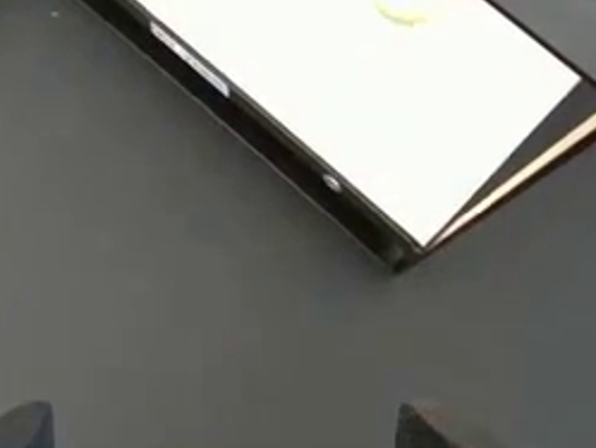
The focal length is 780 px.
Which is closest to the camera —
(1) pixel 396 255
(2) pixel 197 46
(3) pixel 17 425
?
(3) pixel 17 425

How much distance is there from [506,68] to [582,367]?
0.110m

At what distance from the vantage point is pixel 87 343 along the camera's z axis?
10.90 inches

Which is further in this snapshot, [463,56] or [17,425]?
[463,56]

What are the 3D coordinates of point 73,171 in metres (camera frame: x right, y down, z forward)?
(-0.086, -0.020, 0.290)

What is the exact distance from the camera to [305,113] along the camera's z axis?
254 mm

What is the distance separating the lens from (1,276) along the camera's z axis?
0.279 metres

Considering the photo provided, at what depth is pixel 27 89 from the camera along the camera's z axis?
29.5 centimetres

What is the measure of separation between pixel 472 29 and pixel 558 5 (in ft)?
0.499

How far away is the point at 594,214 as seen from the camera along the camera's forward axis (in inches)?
12.02

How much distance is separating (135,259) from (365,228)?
8.4cm

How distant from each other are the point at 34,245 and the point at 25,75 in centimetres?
6.8

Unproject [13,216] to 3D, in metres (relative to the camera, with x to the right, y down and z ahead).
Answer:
(-0.108, -0.003, 0.284)

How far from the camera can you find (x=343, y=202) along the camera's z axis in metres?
0.282

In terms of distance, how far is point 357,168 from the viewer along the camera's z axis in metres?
0.252

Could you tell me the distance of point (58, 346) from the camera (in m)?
0.275

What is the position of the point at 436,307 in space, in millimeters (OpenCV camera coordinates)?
(49, 31, 293)

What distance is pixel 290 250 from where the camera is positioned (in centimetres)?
29.2

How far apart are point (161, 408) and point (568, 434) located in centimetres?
14.4

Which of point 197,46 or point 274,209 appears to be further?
point 274,209

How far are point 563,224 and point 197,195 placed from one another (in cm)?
13.3

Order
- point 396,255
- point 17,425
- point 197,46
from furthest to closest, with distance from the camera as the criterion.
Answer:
point 396,255, point 197,46, point 17,425

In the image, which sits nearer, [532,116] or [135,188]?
[532,116]
